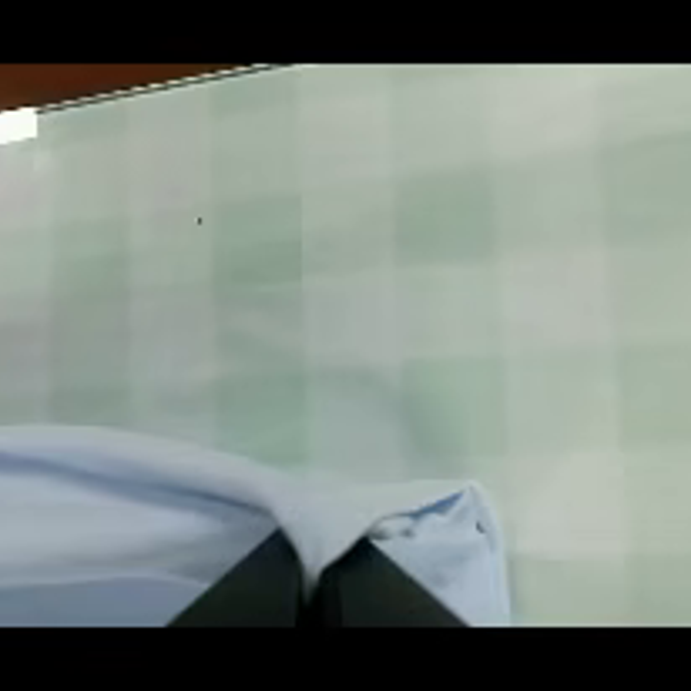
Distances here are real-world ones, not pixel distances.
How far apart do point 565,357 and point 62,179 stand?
240mm

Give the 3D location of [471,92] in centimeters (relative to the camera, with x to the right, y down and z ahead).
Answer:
(5.1, -10.4, 32.6)

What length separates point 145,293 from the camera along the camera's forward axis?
1.114 feet

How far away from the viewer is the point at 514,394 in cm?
29.9

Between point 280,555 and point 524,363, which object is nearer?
point 280,555

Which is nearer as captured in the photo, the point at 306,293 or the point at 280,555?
the point at 280,555

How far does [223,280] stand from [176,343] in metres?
0.034

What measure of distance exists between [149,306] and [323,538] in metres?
0.189

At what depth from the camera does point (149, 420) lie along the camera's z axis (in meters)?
0.328

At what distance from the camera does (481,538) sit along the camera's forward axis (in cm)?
28.8

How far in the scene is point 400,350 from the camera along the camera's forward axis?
12.24 inches

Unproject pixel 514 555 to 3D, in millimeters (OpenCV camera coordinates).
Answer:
(63, 79, 288)

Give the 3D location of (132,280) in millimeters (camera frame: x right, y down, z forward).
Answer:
(-95, -29, 342)

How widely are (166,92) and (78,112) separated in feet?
0.147

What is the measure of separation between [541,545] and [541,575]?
0.036ft

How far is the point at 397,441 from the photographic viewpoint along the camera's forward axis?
305 millimetres

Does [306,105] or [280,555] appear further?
[306,105]

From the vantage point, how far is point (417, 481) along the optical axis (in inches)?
11.81

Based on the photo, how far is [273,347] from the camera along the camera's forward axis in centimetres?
32.3

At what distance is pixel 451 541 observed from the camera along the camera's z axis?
0.939 feet

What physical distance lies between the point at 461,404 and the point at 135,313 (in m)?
0.148
